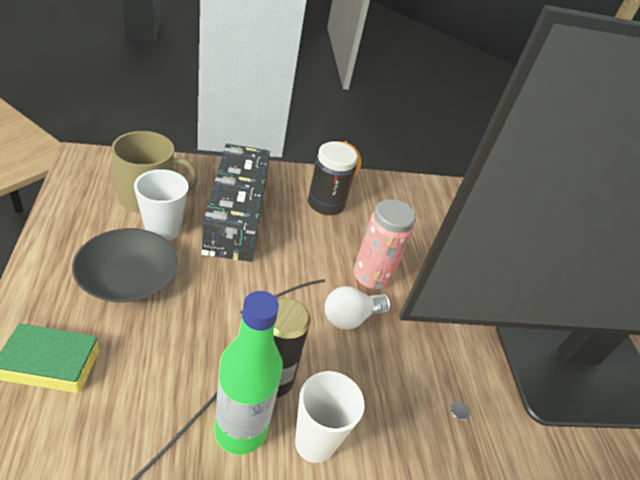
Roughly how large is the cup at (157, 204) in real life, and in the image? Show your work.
True size ≈ 9.1 cm
Edges: (153, 231), (163, 170)
Apparent size = √((163 - 153)² + (231 - 170)²) = 62 px
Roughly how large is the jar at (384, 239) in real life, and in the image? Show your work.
True size ≈ 13.7 cm
Edges: (366, 285), (401, 202)
Apparent size = √((401 - 366)² + (285 - 202)²) = 90 px
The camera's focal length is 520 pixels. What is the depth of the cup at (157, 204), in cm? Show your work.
Distance from the camera = focal length · true size / apparent size = 520 · 9.1 / 62 = 76.3 cm
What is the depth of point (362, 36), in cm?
352.0
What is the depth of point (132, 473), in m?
0.538
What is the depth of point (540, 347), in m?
0.747
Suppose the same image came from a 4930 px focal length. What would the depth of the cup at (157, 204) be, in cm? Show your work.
Distance from the camera = focal length · true size / apparent size = 4930 · 9.1 / 62 = 723.6 cm
